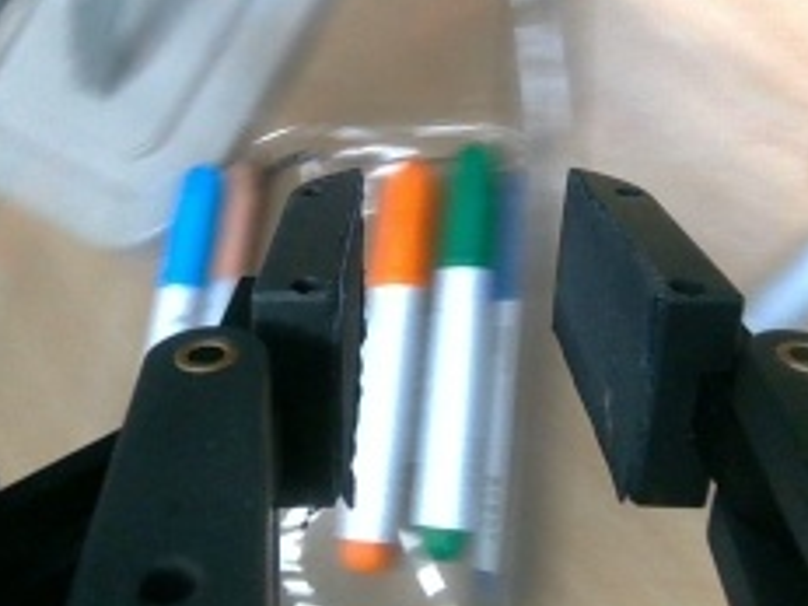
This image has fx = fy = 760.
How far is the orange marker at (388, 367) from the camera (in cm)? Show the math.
Real span ≈ 13.3 cm
Edges: (365, 573), (412, 162)
Span in the image = sqrt((412 - 365)^2 + (573 - 162)^2) = 414 px
Distance = focal length * real span / span in the image = 760 * 13.3 / 414 = 24.4 cm
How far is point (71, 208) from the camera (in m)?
0.33
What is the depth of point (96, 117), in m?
0.34
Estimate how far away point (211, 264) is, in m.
0.28
